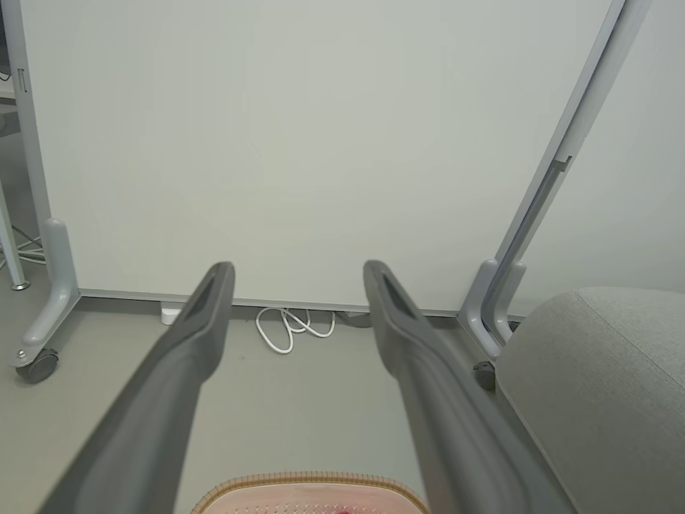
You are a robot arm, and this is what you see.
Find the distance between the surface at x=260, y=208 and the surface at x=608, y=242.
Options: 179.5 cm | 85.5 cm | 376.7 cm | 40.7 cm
85.5 cm
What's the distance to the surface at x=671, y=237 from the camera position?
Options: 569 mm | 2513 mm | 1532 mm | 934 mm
934 mm
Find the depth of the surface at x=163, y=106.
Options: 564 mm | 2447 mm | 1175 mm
564 mm
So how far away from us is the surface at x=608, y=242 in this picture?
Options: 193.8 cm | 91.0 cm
91.0 cm
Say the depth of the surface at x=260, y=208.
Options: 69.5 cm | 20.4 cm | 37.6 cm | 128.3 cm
69.5 cm
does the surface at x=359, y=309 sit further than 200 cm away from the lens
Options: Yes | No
No
